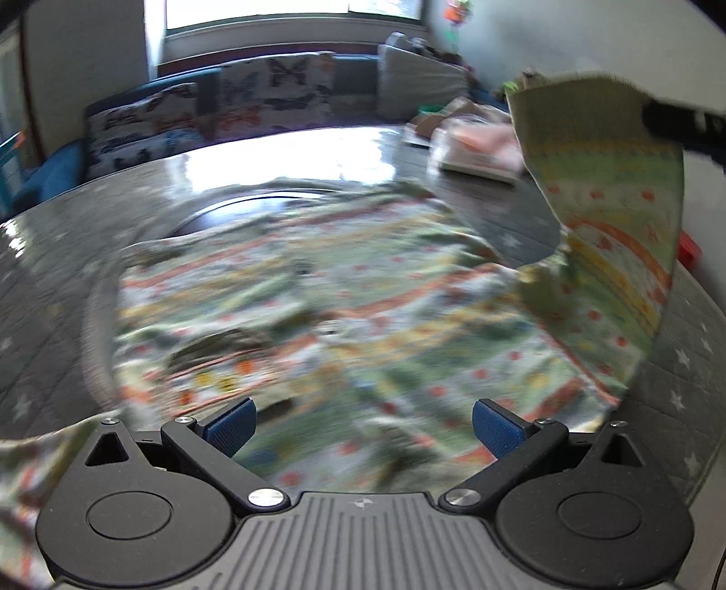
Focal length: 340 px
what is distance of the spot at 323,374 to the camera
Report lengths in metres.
0.199
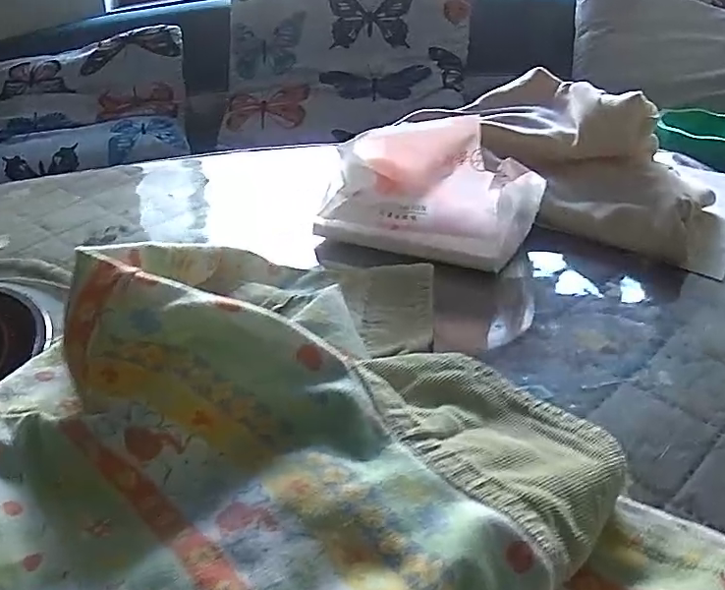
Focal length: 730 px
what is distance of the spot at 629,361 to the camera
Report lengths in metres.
0.339
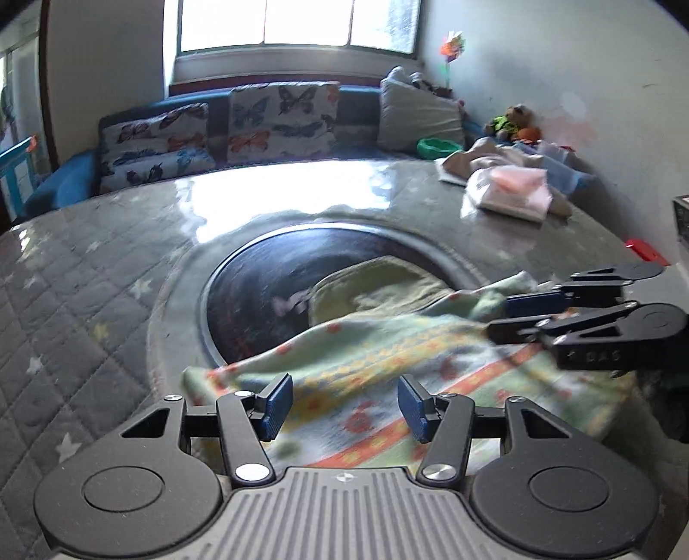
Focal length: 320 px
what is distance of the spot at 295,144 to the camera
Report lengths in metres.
1.559
